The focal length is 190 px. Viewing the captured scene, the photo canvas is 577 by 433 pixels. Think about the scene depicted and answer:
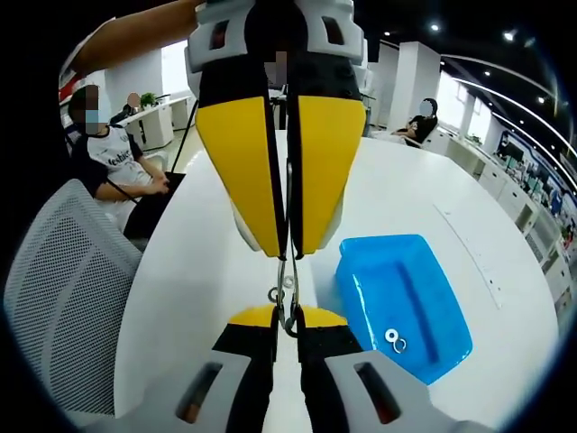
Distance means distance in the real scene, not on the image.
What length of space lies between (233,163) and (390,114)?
15.682 feet

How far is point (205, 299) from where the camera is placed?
0.183 meters

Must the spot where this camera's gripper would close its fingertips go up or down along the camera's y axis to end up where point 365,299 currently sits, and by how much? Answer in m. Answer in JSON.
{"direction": "down", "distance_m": 0.029}

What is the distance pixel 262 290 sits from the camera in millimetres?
201

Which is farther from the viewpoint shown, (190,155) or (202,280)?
(190,155)

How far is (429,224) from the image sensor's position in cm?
30.7

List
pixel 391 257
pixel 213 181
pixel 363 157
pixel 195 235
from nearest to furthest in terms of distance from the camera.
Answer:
1. pixel 391 257
2. pixel 195 235
3. pixel 213 181
4. pixel 363 157

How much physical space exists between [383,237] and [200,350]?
23.0cm

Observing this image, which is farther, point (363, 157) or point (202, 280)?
point (363, 157)

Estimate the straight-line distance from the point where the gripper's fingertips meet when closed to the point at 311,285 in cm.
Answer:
8.7

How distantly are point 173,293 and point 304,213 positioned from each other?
0.683ft

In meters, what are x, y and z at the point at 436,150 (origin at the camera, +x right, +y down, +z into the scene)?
(2.378, -1.144, 2.269)

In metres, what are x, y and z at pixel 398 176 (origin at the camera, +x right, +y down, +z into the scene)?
(0.291, -0.119, 0.444)

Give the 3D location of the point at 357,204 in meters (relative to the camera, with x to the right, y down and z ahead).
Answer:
(0.122, -0.029, 0.332)

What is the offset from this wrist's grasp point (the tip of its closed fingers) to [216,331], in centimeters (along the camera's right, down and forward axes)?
(-7.8, 5.0, 3.2)

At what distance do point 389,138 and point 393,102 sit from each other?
2.644 m

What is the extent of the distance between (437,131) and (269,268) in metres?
3.463

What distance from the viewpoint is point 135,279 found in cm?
18.1

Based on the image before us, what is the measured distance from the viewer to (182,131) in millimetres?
3258

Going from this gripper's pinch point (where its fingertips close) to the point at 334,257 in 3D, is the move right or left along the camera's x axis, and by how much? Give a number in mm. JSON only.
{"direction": "right", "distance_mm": 52}

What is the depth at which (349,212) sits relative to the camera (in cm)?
31.3

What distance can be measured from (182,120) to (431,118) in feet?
14.360

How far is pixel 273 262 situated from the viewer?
0.231 meters

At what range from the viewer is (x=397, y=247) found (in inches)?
8.25

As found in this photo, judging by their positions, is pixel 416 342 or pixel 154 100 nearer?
pixel 416 342

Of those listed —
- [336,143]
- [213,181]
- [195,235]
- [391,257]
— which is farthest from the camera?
[213,181]

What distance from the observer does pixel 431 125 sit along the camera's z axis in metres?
1.520
